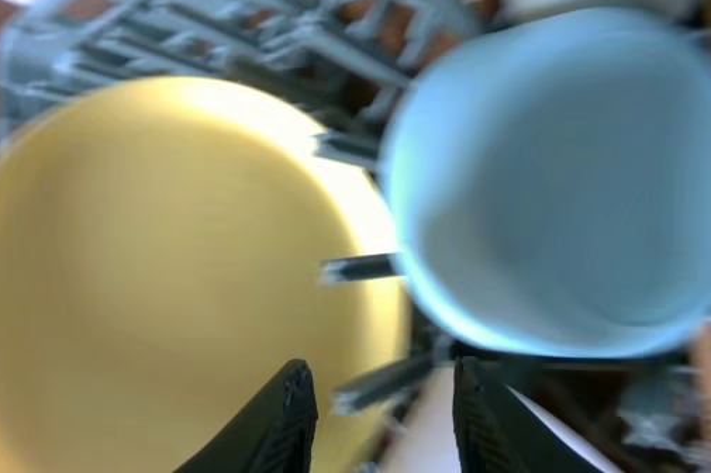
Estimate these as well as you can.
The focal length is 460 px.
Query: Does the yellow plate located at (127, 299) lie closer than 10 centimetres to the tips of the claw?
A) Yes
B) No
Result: B) No
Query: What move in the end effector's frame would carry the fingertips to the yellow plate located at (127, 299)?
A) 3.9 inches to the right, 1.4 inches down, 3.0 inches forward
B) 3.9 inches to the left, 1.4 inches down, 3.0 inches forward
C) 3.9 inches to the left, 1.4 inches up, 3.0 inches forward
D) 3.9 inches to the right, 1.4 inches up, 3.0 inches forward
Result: B) 3.9 inches to the left, 1.4 inches down, 3.0 inches forward
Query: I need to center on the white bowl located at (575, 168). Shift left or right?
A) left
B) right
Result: B) right
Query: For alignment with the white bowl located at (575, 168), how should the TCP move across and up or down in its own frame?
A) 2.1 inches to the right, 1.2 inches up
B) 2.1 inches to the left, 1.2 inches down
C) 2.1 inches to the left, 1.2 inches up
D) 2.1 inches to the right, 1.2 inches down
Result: A) 2.1 inches to the right, 1.2 inches up
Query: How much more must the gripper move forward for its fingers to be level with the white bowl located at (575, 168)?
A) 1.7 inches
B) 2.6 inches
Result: A) 1.7 inches
